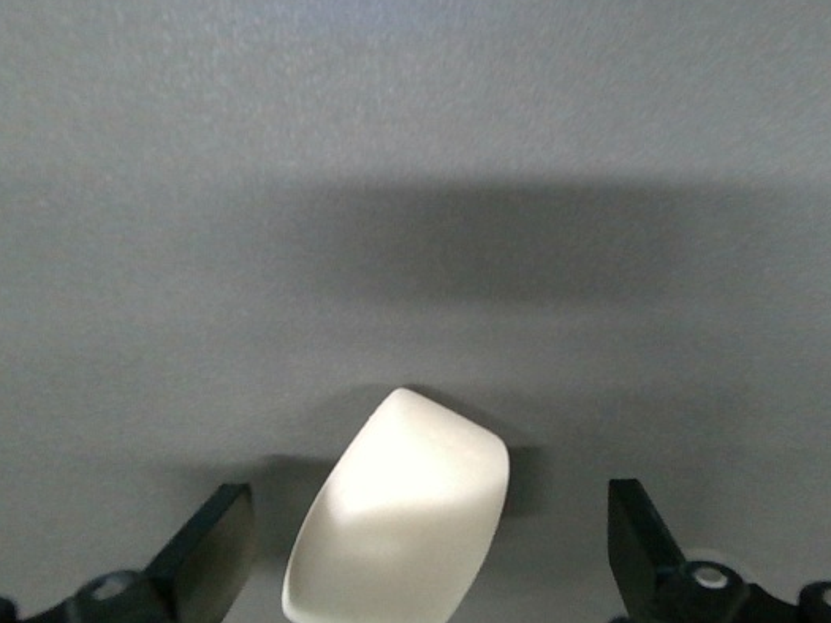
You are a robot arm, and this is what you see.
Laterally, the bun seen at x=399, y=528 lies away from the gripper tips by 0.006 m left.
